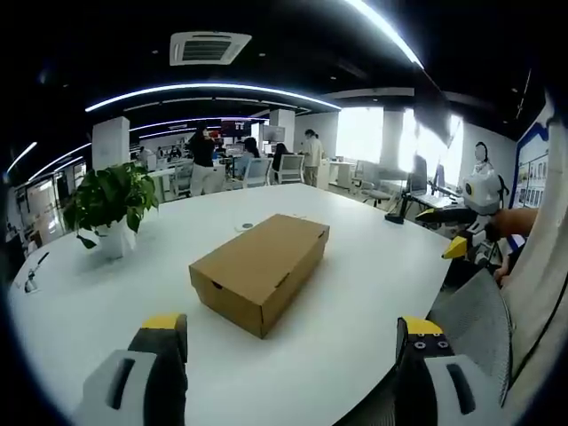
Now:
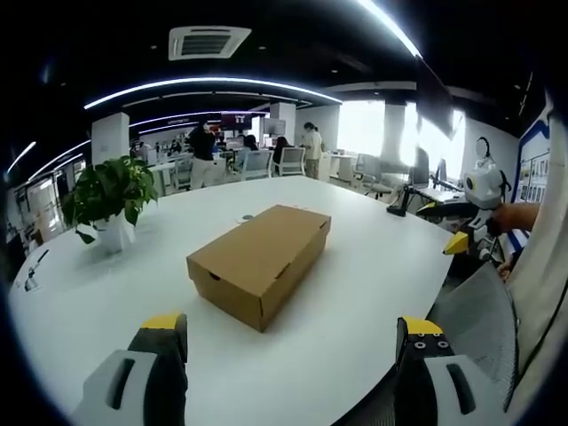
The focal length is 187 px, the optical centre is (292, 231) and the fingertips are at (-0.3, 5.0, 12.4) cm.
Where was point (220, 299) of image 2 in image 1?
[222, 307]
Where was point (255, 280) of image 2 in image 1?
[256, 289]
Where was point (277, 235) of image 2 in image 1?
[277, 245]
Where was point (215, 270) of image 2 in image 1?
[217, 279]
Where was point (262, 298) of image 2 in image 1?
[262, 306]
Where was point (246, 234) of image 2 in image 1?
[246, 243]
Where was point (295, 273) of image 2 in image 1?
[295, 282]
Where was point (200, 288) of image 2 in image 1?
[202, 296]
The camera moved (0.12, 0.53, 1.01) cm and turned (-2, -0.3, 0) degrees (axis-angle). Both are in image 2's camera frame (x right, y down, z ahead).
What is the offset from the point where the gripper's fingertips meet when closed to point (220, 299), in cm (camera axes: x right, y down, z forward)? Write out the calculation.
Same point in image 1: (222, 307)
Lens distortion: too large to triangulate
Depth by eye ~ 27.6 cm
Right of the camera ~ -11.8 cm
Down from the camera ~ 11.1 cm
From the fingertips = (right, down, depth) - fingertips = (-11.8, 11.1, 27.6) - (-0.3, 5.0, 12.4) = (-11.5, 6.1, 15.2) cm
Is that point where the fingertips would close? no
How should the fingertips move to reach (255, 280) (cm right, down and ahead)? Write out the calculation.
Same point in image 1: (256, 289)
Lens distortion: small
Corrected for the turn = (256, 289) rotated by (2, 0.3, 0) degrees = (257, 282)
Shift in x = 257 - 255 = 2 px, too small to triangulate
Depth by eye ~ 24.4 cm
Right of the camera ~ -5.1 cm
Down from the camera ~ 6.6 cm
From the fingertips = (right, down, depth) - fingertips = (-5.1, 6.6, 24.4) - (-0.3, 5.0, 12.4) = (-4.8, 1.6, 12.0) cm
Is that point where the fingertips would close? no
